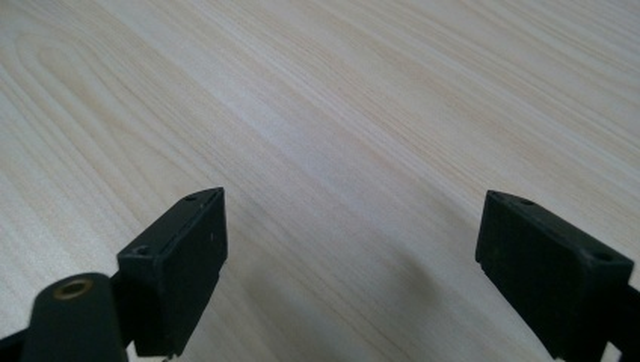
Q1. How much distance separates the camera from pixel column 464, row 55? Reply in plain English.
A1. Measured from the camera, pixel column 464, row 55 is 172 mm away.

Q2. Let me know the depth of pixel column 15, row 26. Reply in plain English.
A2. Pixel column 15, row 26 lies at roughly 153 mm from the camera.

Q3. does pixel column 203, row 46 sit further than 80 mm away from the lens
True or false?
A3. true

